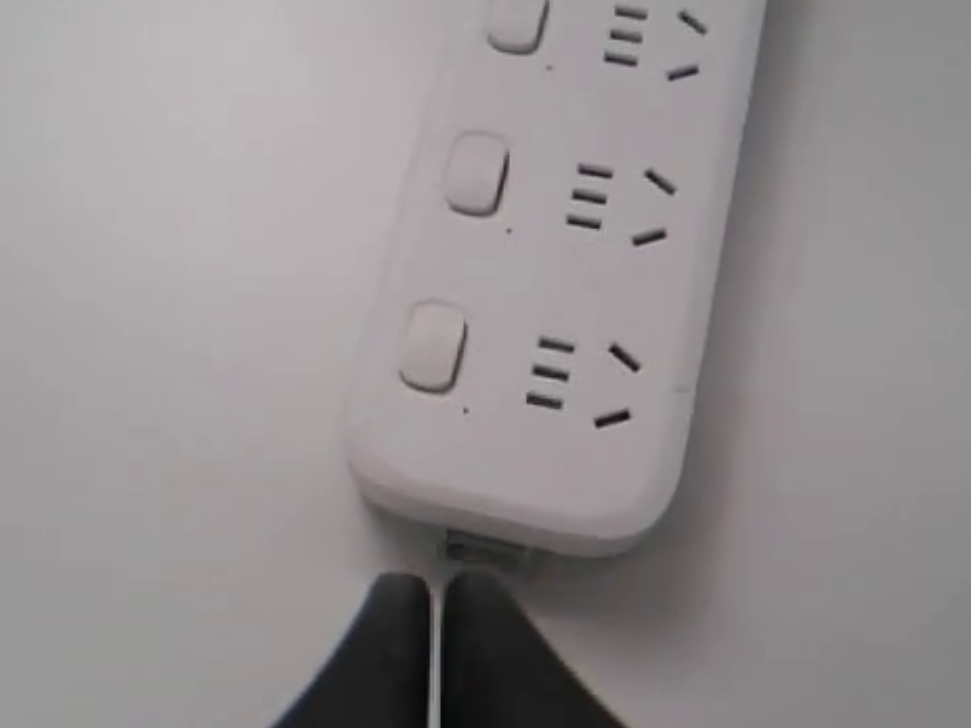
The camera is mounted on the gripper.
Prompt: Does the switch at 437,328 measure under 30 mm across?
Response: yep

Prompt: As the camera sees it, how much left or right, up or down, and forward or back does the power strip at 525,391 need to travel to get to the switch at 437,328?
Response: left by 18 mm, up by 13 mm, forward by 4 mm

